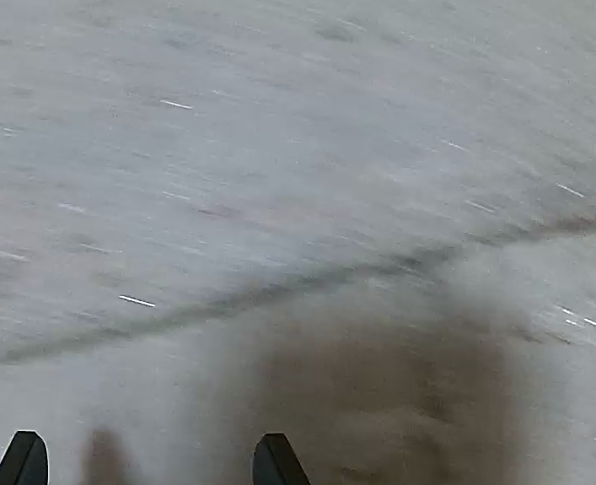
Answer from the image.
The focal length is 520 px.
How far is the surface at (390, 237) from where the picture was taken?
=> About 13.6cm.
How far are the surface at (463, 230) and the surface at (169, 368) from each other?
=> About 8.7cm.
what is distance of the surface at (169, 368) to the camera
=> About 13.1cm.
